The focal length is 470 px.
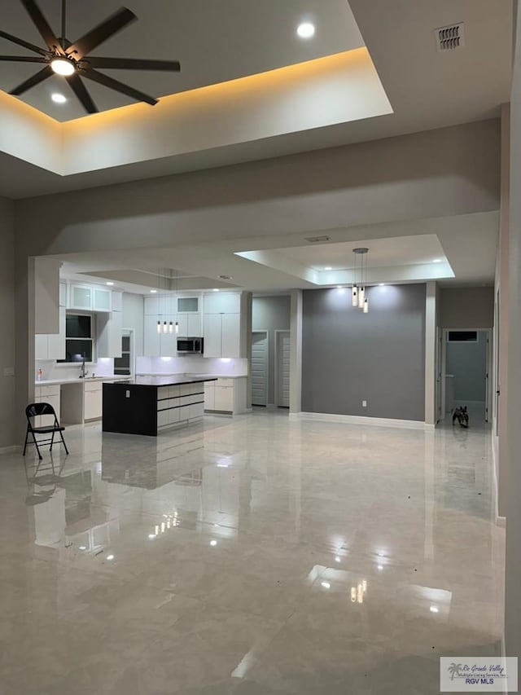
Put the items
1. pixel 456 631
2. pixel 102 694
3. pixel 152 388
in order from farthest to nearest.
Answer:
pixel 152 388
pixel 456 631
pixel 102 694

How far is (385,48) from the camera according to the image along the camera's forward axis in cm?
321

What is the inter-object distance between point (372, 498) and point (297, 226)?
114 inches

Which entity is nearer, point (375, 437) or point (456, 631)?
point (456, 631)

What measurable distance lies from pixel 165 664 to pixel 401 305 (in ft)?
28.2

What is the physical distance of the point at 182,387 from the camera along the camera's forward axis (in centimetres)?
891

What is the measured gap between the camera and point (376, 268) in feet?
31.0

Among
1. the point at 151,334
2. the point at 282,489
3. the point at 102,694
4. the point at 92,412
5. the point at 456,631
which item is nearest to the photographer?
the point at 102,694

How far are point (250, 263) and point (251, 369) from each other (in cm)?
521

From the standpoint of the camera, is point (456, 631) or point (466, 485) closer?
point (456, 631)

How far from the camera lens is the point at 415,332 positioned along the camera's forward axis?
9602mm

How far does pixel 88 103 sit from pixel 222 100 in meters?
1.52

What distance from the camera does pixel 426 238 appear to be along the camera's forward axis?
6.99 meters

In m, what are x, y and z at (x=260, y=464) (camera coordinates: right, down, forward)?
(-0.01, 1.53, 6.19)

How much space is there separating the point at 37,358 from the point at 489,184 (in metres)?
7.88

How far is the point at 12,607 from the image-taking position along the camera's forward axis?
2.66m

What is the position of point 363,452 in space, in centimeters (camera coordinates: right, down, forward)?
(152, 155, 698)

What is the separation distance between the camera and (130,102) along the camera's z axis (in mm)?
4703

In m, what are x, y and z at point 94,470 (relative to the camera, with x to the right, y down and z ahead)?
(-2.00, 1.49, 5.71)

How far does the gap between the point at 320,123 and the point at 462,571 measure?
3.82m

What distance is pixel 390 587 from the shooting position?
2955 millimetres

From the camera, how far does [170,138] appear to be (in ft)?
16.3

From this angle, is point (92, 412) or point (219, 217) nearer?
point (219, 217)
